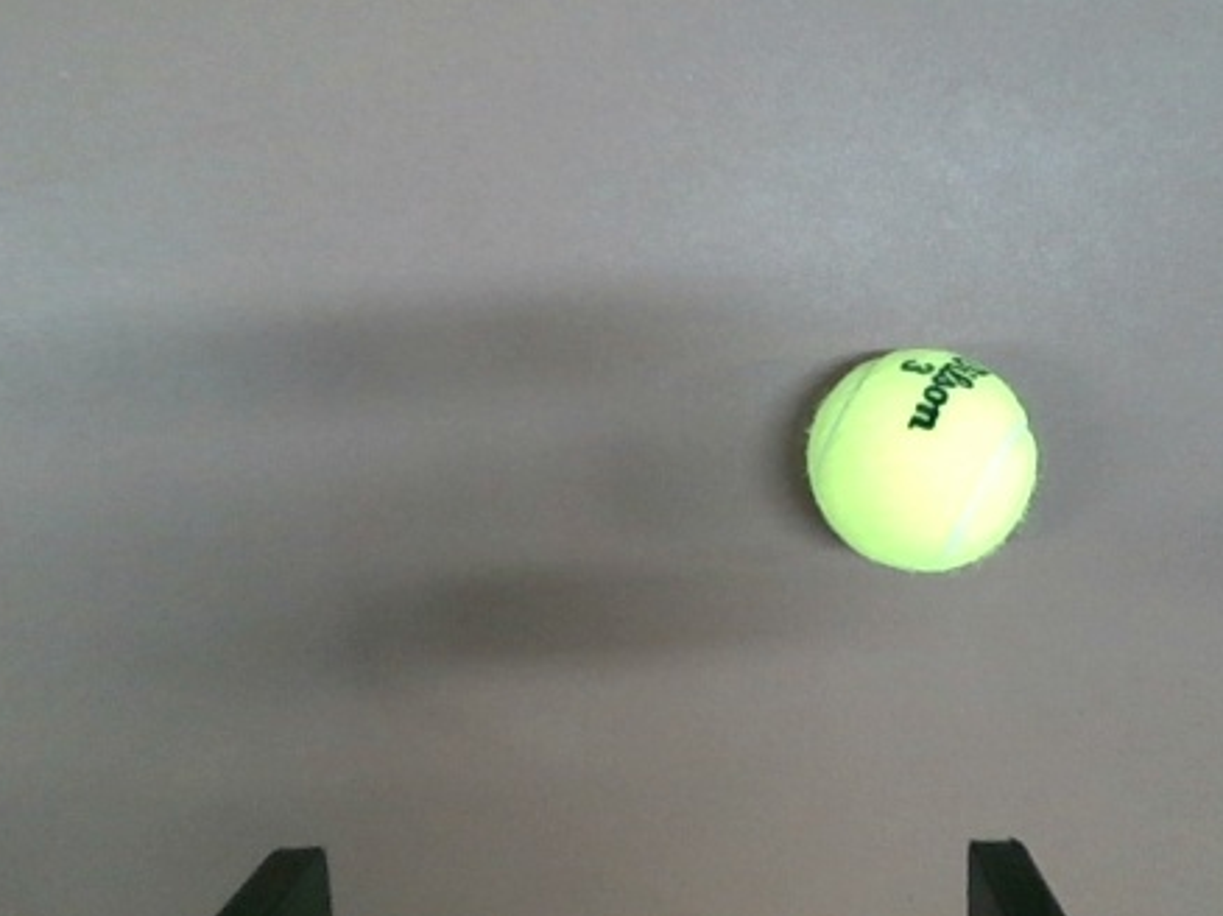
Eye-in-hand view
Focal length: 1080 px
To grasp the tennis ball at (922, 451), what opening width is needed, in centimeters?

7 cm

